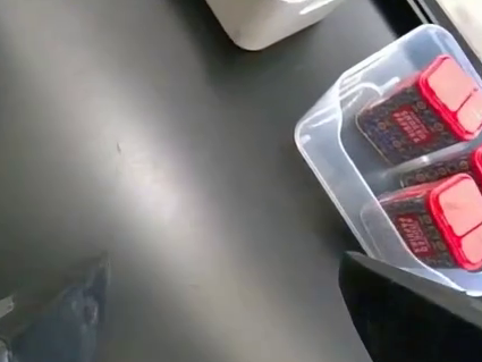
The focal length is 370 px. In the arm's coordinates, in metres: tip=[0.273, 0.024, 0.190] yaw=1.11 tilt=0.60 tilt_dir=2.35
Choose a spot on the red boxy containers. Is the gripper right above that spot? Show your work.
Red boxy containers: at (444, 205)
Spot straight below the gripper: (155, 272)
Error right in the picture ≈ 0.203 m
Error up in the picture ≈ 0.047 m
Picture right, in the arm's axes = (cos(yaw), sin(yaw)) = (cos(1.11), sin(1.11)) = (0.445, 0.896)
Picture up, in the arm's axes = (-sin(yaw), cos(yaw)) = (-0.896, 0.445)
Move = error right × picture right + error up × picture up = 0.203 × (0.445, 0.896) + 0.047 × (-0.896, 0.445) = (0.048, 0.203) m
Target = tip + move = (0.273, 0.024) + (0.048, 0.203) = (0.321, 0.227) m
Distance to move = √(0.048² + 0.203²) = 0.209 m
Lined up (within 0.02 m)? 0.209 ≥ 0.02, so no
